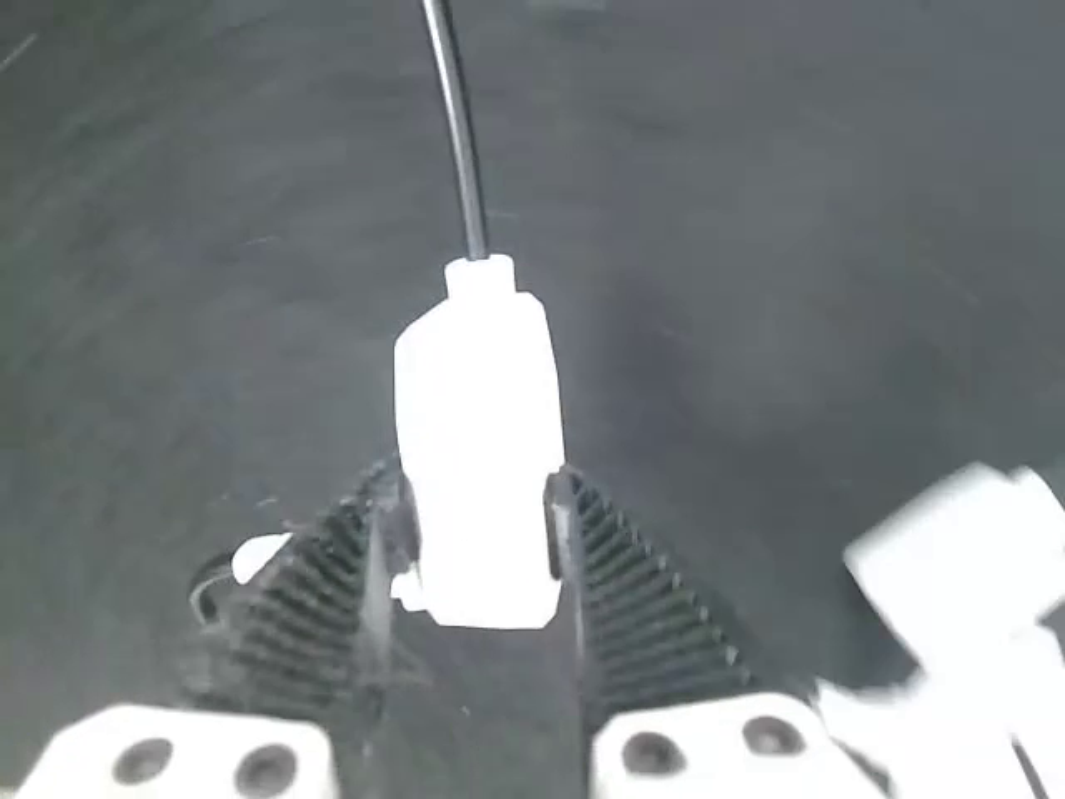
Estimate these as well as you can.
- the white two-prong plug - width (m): 0.029
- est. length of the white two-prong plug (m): 0.063
